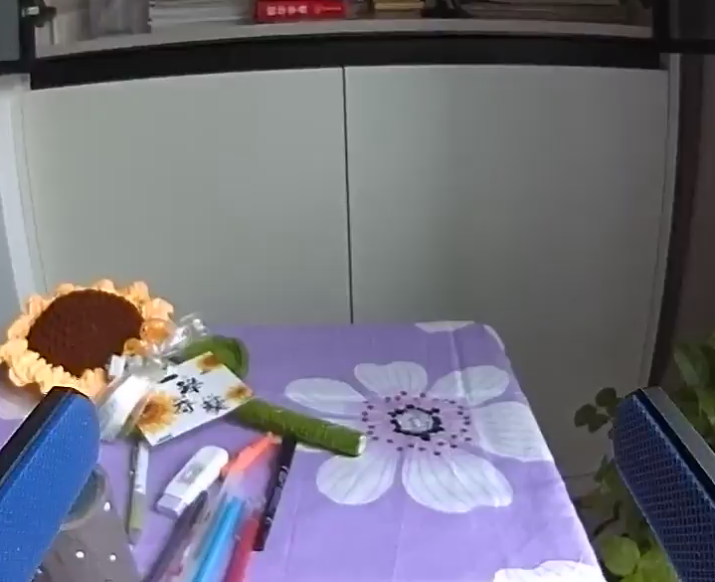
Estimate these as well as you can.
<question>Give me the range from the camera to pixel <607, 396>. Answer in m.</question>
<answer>0.817 meters</answer>
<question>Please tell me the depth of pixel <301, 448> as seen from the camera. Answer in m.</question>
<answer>0.524 meters</answer>
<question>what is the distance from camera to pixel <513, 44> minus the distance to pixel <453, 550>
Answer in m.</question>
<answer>0.444 meters</answer>
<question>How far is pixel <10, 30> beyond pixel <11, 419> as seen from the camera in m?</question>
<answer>0.242 meters</answer>
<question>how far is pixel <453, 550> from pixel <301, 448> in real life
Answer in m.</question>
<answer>0.174 meters</answer>
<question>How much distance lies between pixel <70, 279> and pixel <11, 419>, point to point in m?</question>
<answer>0.457 meters</answer>
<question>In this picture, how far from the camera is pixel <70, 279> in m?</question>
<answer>0.951 meters</answer>
